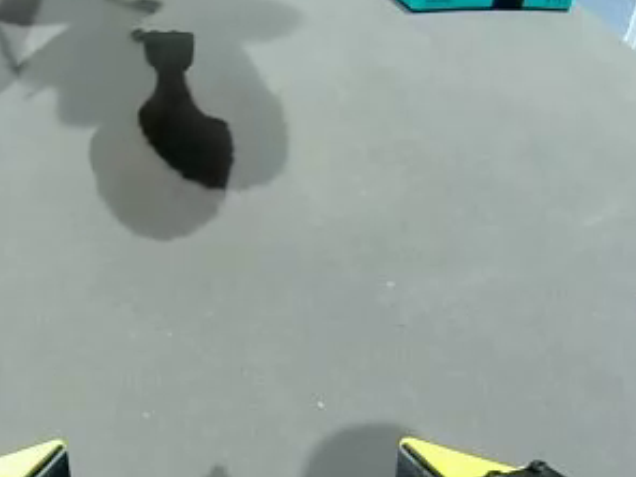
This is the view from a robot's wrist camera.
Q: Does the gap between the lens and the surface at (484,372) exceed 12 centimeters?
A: Yes.
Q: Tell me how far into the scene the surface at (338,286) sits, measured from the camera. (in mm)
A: Looks like 282 millimeters.
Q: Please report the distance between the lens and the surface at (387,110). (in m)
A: Maybe 0.38 meters.
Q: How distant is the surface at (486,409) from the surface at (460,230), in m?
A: Close to 0.12 meters.
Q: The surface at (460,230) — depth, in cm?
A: 31 centimeters, roughly.
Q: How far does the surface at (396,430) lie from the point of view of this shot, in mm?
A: About 231 millimeters from the camera.
